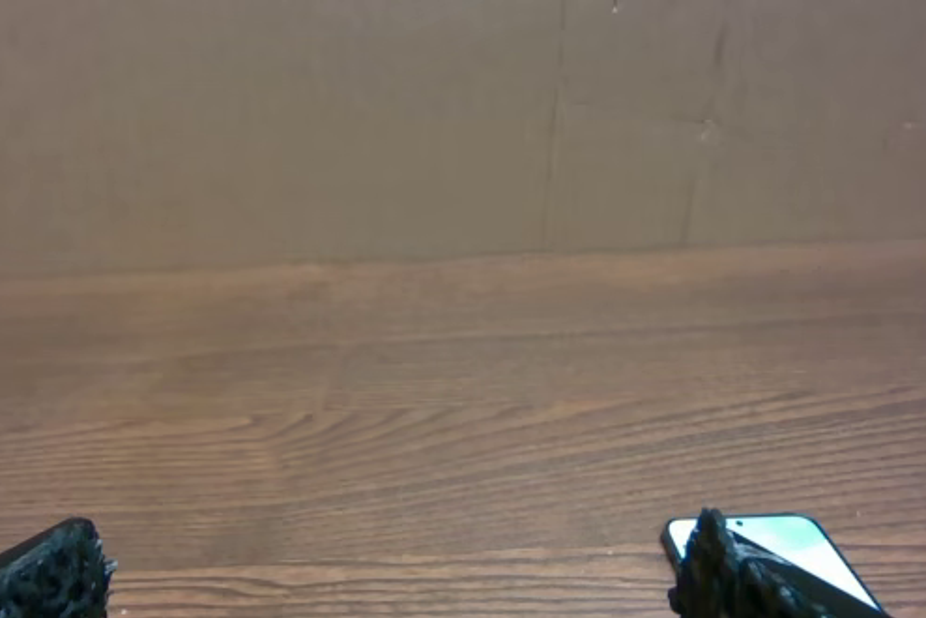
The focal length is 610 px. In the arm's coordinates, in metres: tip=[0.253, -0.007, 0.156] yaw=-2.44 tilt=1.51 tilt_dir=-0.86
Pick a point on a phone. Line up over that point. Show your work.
Phone: at (786, 532)
Going straight down, the gripper lands: below the image
Gap right in the image ~ 0.182 m
Gap up in the image ~ 0.143 m
Image right, in the arm's axes = (cos(yaw), sin(yaw)) = (cos(-2.44), sin(-2.44)) = (-0.764, -0.645)
Image up, in the arm's axes = (-sin(yaw), cos(yaw)) = (0.645, -0.764)
Move = gap right * image right + gap up * image up = 0.182 * (-0.764, -0.645) + 0.143 * (0.645, -0.764) = (-0.047, -0.227) m
New position = tip + move = (0.253, -0.007) + (-0.047, -0.227) = (0.206, -0.234) m
Distance to move = sqrt((-0.047)**2 + (-0.227)**2) = 0.232 m
Lined up already (within 0.02 m)? 0.232 >= 0.02, so no
